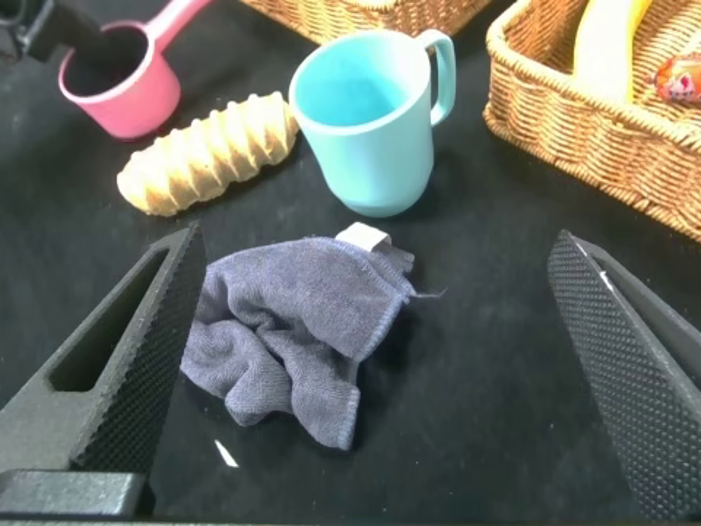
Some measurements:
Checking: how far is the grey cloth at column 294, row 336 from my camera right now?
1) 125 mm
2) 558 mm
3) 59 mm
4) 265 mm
4)
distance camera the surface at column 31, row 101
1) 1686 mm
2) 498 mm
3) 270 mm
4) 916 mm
2)
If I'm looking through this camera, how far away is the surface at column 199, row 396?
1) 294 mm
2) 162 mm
1)
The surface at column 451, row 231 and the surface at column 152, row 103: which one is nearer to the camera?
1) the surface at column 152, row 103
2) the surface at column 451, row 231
2)
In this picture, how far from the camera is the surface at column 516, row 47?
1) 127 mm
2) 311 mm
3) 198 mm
2)
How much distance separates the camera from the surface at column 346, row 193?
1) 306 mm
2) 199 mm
1)
